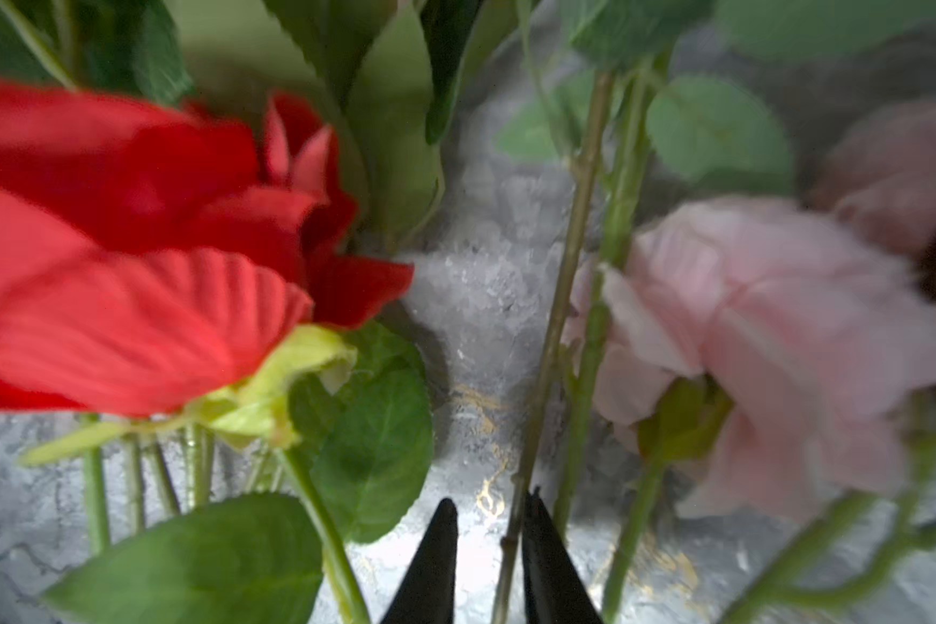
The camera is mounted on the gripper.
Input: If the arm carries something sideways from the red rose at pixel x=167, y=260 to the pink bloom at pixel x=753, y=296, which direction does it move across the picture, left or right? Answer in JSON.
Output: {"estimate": "right"}
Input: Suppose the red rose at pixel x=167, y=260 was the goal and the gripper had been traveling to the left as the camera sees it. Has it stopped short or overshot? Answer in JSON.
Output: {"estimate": "stopped short"}
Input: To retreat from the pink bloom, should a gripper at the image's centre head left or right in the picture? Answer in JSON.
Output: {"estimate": "left"}
